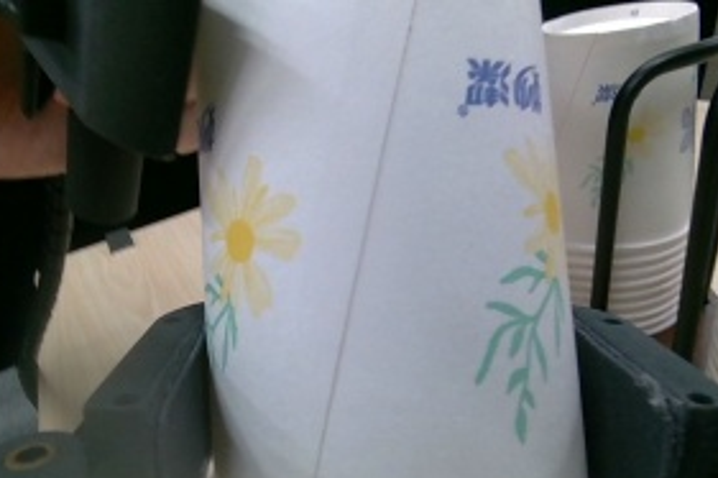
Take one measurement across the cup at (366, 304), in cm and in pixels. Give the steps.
True span ≈ 4.4 cm
Edge pixels: (207, 307), (567, 302)
Span in pixels = √((567 - 207)² + (307 - 302)²) = 360 px
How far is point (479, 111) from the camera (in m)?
0.059
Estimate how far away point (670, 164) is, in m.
0.203
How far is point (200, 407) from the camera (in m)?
0.073
